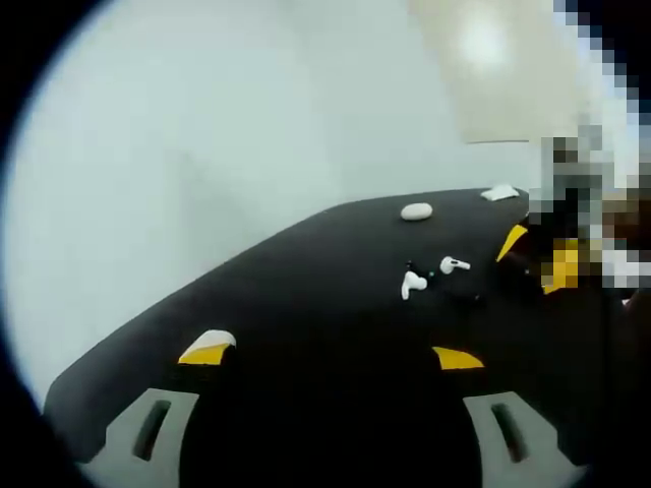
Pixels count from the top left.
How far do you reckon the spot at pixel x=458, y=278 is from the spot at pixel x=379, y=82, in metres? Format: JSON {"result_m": 0.691}
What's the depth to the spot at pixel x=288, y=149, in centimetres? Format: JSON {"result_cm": 60.9}
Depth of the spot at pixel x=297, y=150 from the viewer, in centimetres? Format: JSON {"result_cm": 63.8}
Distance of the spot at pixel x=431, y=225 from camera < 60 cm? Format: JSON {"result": true}
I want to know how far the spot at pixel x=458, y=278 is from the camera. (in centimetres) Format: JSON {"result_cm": 18.4}
